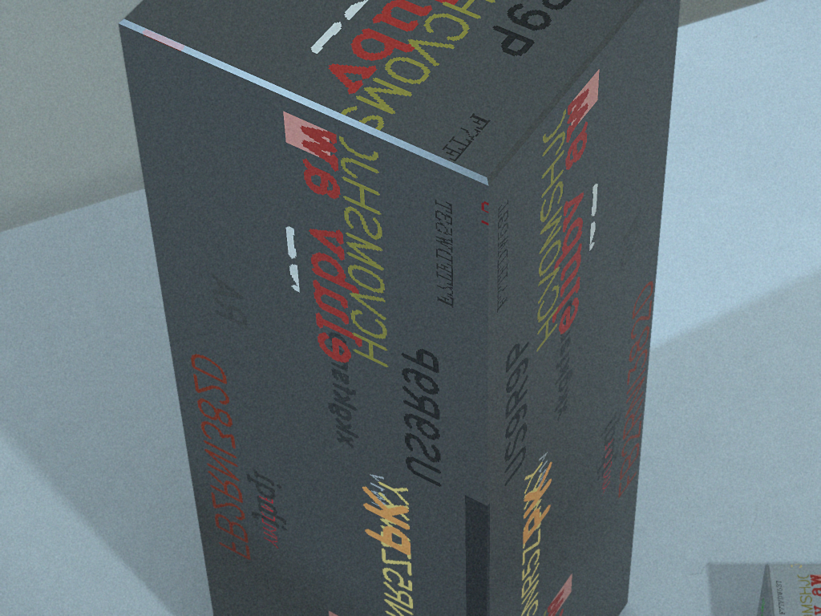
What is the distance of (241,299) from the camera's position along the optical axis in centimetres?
44.0

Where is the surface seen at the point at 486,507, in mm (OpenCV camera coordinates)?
(15, 38, 441)

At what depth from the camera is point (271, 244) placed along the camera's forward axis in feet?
1.381

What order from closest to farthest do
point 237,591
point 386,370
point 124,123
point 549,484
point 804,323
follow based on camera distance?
point 386,370
point 549,484
point 237,591
point 804,323
point 124,123

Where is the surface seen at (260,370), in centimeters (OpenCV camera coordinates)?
(-3.0, 1.2, 45.4)

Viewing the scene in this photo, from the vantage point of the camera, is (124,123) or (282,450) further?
(124,123)

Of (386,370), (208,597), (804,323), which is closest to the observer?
(386,370)

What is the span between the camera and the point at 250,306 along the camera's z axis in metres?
0.440

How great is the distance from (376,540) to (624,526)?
3.32 inches

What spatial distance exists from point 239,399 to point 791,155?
0.258 metres

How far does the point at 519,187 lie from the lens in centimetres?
38.6

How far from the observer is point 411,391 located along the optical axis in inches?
16.85

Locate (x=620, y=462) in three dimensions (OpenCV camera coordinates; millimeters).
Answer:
(47, 34, 511)

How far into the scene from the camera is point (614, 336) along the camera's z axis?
468 mm

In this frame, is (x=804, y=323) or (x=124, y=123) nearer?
(x=804, y=323)

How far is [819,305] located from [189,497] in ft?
0.595

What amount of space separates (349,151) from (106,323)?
258 millimetres

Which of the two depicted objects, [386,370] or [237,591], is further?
[237,591]

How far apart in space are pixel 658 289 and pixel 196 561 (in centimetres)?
15.2

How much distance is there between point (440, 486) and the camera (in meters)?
0.445

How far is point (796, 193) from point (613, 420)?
0.621ft

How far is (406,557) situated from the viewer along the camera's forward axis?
0.472 metres

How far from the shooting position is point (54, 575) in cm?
57.9
